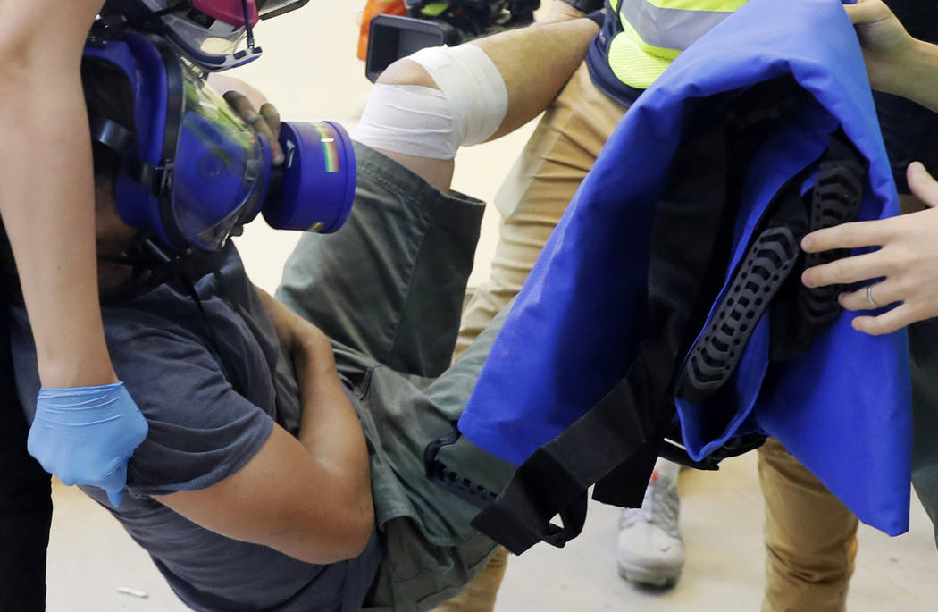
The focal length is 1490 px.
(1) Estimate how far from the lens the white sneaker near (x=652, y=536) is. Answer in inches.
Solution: ~91.1 in
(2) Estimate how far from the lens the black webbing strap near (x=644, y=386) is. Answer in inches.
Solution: ~52.7 in
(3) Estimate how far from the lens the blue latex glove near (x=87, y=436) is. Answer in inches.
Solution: ~48.9 in
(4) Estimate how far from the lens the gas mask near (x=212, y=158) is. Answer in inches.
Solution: ~52.2 in
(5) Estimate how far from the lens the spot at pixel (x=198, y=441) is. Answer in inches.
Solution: ~52.5 in
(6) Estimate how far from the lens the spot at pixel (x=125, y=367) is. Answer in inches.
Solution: ~51.9 in
